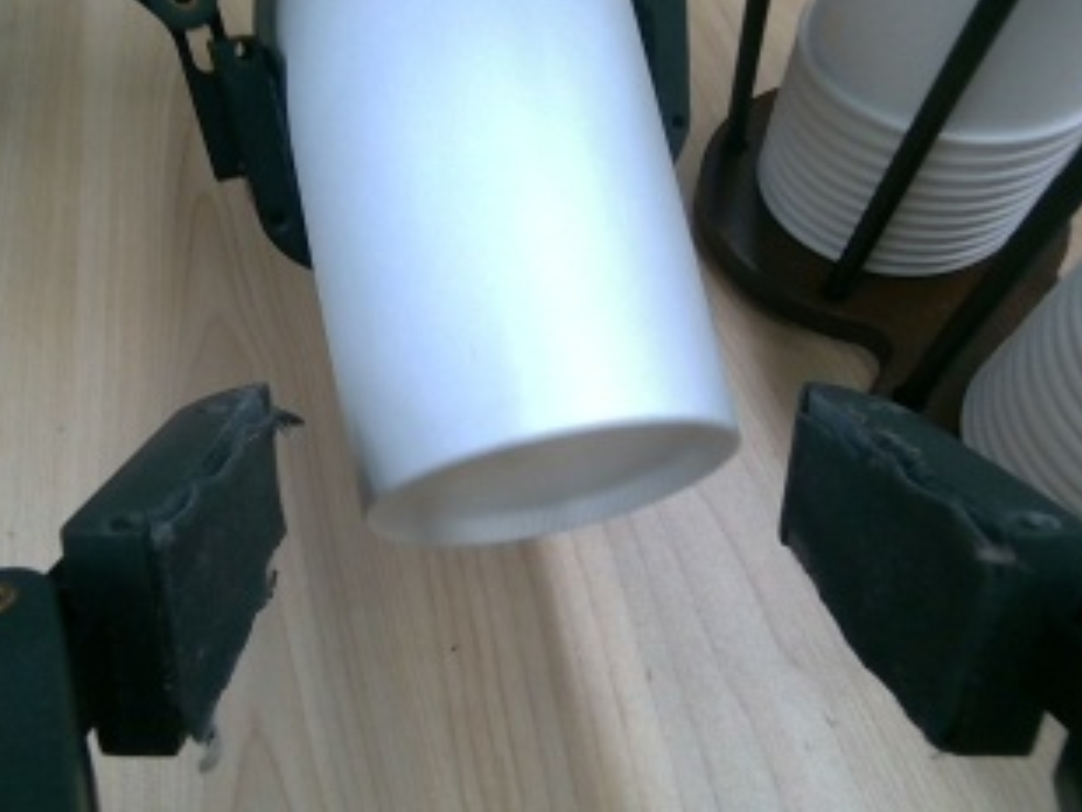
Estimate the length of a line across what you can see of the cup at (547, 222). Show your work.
True span ≈ 5.6 cm
Edges: (317, 277), (678, 191)
Span in the image = √((678 − 317)² + (277 − 191)²) = 371 px
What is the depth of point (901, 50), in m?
0.171
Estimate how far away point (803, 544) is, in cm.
9.6
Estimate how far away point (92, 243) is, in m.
0.269
